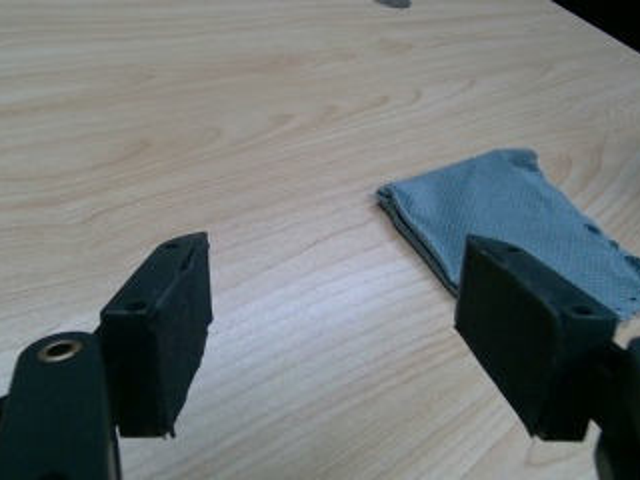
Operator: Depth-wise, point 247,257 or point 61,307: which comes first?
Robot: The nearer one is point 61,307.
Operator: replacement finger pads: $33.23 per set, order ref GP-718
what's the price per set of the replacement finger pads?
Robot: The replacement finger pads cost $33.23 per set.
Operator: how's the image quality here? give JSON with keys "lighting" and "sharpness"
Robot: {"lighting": "dim, with a soft sheen on the surface", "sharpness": "a bit soft and grainy"}
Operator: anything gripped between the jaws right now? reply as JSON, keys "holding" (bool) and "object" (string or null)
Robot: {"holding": false, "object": null}
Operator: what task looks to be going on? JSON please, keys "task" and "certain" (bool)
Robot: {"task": "possibly picking up or folding the blue-grey cloth", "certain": false}
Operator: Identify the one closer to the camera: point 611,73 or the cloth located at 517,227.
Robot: The cloth located at 517,227, it seems.
